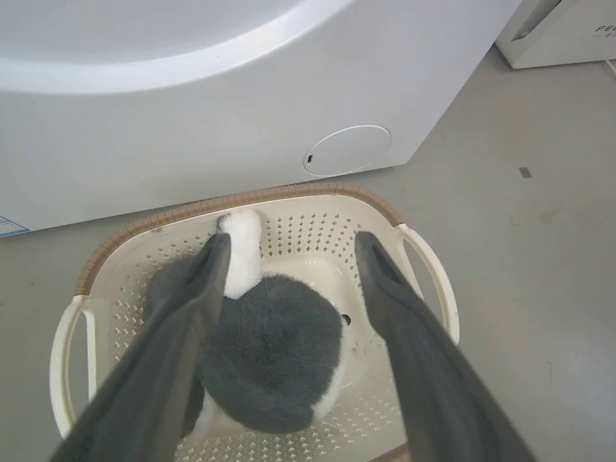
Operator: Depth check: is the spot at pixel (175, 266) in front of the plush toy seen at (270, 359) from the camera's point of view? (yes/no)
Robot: No
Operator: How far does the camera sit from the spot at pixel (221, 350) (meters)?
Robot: 0.285 meters
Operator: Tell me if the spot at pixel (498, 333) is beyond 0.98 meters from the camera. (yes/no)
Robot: No
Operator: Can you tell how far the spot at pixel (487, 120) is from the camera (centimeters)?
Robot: 56.5 centimeters
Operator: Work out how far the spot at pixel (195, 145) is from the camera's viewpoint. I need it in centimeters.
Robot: 31.4 centimeters
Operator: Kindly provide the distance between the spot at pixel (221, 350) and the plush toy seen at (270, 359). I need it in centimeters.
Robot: 4.7 centimeters
